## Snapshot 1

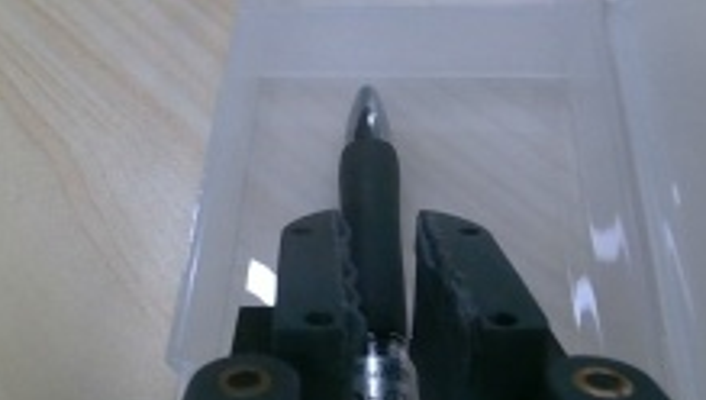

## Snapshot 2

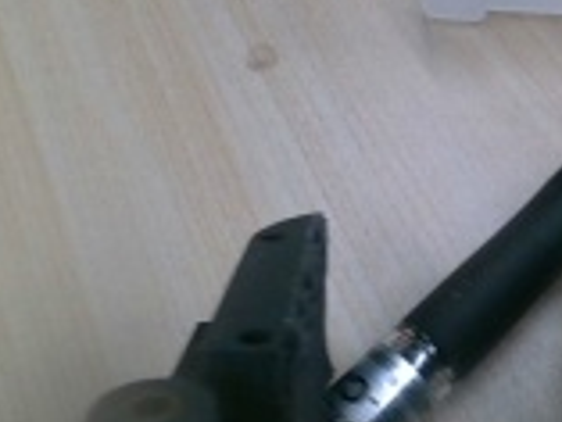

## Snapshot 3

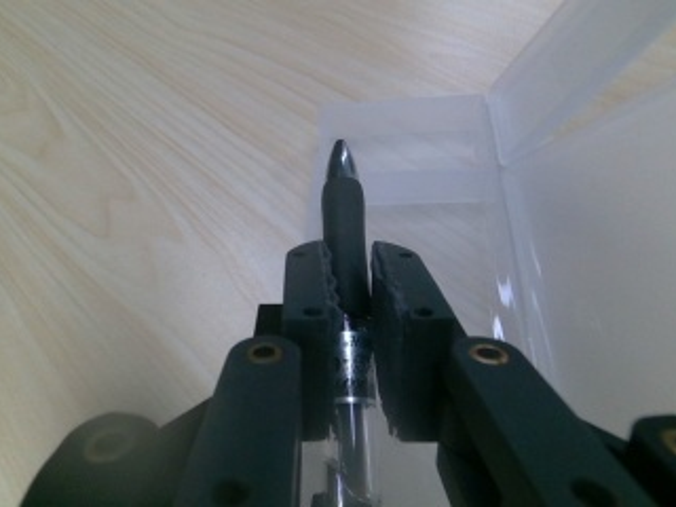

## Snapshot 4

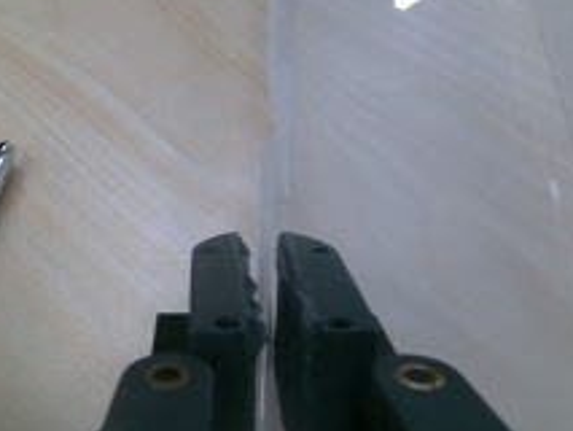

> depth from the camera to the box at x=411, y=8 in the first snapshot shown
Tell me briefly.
Its depth is about 16.8 cm.
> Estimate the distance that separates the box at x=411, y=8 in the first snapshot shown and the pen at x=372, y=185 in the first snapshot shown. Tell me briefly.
Roughly 7.3 cm.
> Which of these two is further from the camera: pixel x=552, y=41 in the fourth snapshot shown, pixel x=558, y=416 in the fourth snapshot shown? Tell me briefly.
Looks like pixel x=552, y=41 in the fourth snapshot shown.
